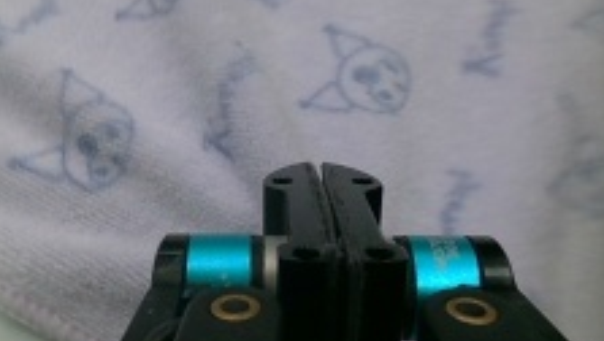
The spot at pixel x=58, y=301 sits 11.7 cm from the camera.
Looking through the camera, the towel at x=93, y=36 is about 14.8 cm away.
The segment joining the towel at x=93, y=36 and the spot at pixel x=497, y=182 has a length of 10.6 cm.
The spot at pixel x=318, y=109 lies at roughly 14.6 cm from the camera.
